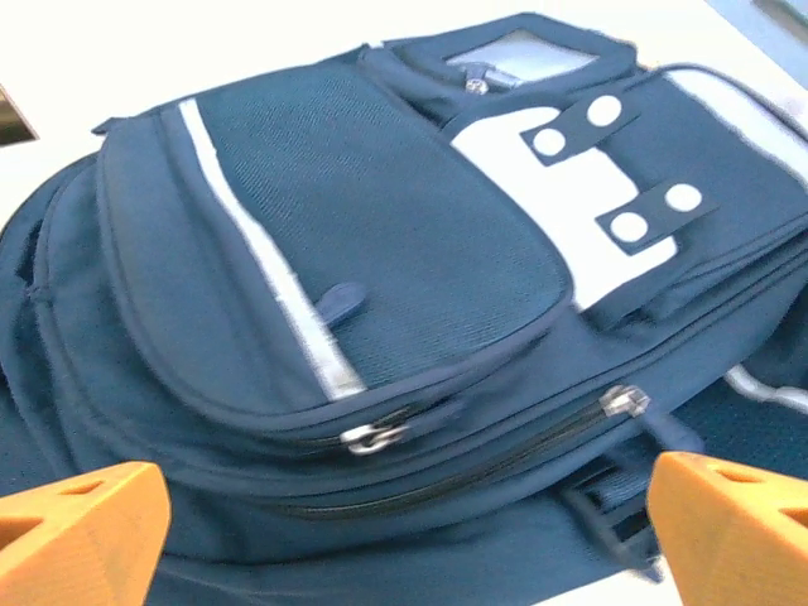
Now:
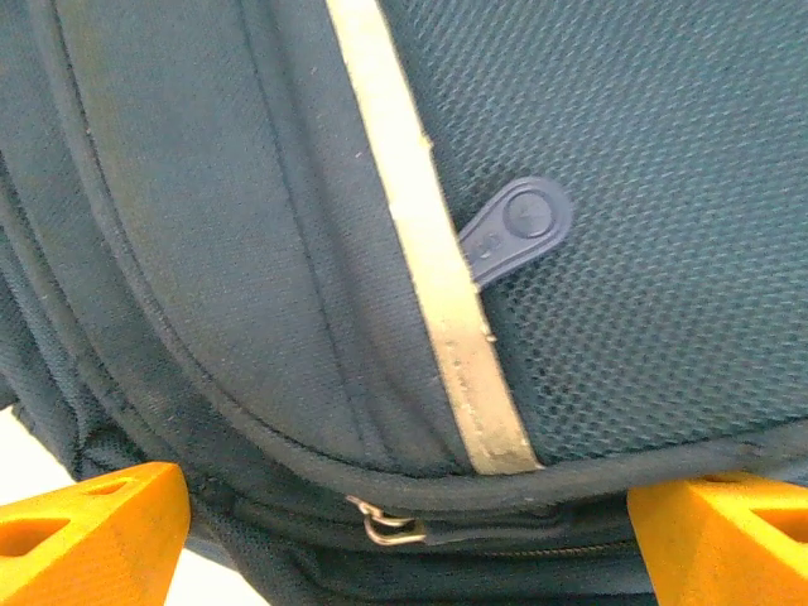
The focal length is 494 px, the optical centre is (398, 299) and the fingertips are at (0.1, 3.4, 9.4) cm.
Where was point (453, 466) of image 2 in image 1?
[323, 400]
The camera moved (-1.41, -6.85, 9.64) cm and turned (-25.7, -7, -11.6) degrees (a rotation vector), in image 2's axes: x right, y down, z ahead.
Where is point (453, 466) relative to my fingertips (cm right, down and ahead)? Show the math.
Same point in image 1: (323, 400)
Lens distortion: small
Corrected for the turn = (323, 400) rotated by (25.7, 7, 11.6) degrees = (388, 165)
Disparity in y = 165 - 466 = -301 px
Pixels from centre = 165 - 299 = -134 px
Depth = (focal length * move down - pixels from centre * move ahead) / disparity = (494 * (-6.85) - (-134) * 9.64) / (-301) = (-3383.9 - (-1291.76)) / (-301) = -2092.14 / (-301) = 7.0 cm
Right of the camera = (x - centre x) * depth / focal length = (453 - 398) * 7.0 / 494 = 0.8 cm
Down from the camera = (y - centre y) * depth / focal length = (466 - 299) * 7.0 / 494 = 2.4 cm
From the fingertips = (right, down, depth) - fingertips = (0.8, 2.4, 7.0) - (0.1, 3.4, 9.4) = (0.7, -1.0, -2.4) cm
Between the fingers? no
